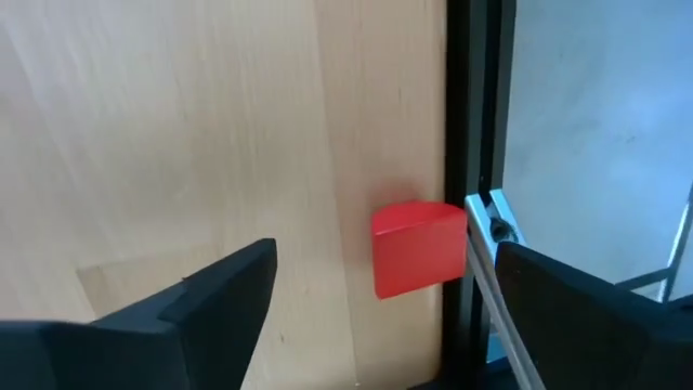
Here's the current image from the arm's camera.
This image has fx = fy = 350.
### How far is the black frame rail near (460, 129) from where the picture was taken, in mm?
About 145 mm.

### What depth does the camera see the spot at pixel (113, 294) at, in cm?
About 12.5 cm.

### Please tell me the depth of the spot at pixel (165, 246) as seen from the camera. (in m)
About 0.126 m.

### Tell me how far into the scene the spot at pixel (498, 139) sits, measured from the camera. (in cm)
About 15.1 cm.

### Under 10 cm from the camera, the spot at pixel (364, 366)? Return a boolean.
False

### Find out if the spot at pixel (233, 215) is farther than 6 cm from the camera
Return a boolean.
True

